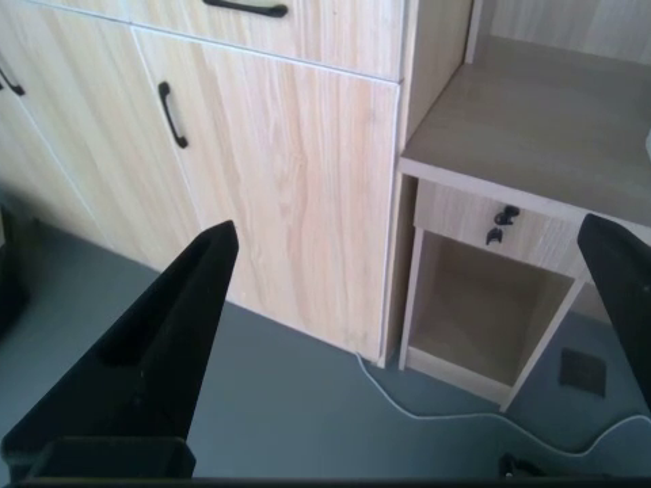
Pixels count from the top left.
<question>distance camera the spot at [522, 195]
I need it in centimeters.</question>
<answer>59.2 cm</answer>
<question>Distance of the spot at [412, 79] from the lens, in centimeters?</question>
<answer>58.3 cm</answer>
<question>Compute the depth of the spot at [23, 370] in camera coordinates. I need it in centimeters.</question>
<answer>117.0 cm</answer>
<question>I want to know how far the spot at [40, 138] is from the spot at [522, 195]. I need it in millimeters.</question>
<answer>1057 mm</answer>
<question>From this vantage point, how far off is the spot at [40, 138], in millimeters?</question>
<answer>1084 mm</answer>
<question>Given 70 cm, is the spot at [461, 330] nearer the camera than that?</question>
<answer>no</answer>
